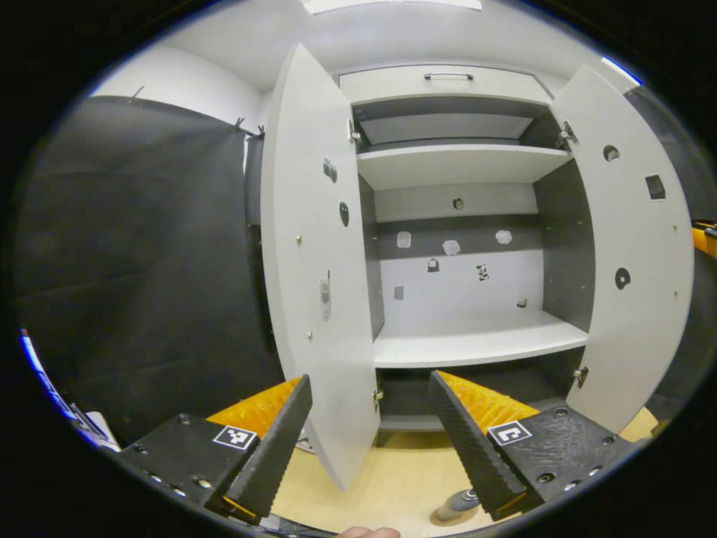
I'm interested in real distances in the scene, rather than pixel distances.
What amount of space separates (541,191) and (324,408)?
74.1 centimetres

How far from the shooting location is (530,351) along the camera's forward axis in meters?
0.33

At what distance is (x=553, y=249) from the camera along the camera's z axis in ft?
1.58

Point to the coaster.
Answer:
(451,518)

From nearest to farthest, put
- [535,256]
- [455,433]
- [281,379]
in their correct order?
1. [455,433]
2. [535,256]
3. [281,379]

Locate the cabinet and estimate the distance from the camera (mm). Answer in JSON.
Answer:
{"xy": [454, 224], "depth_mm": 608}

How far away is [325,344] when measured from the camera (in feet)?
0.77

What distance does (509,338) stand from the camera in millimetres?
416

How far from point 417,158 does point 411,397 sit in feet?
2.04

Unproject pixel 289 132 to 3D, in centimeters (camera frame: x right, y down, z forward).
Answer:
(-6.8, -14.7, 18.6)

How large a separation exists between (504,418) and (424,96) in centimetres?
58.3

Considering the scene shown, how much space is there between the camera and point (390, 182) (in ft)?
1.91

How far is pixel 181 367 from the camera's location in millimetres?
607

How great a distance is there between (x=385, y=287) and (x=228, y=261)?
633 millimetres

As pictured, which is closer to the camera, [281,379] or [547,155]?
[547,155]

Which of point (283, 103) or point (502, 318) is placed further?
point (502, 318)

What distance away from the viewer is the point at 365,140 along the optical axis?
54.3cm

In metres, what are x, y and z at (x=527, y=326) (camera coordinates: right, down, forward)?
(0.410, 0.157, 0.460)

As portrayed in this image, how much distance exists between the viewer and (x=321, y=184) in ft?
0.83
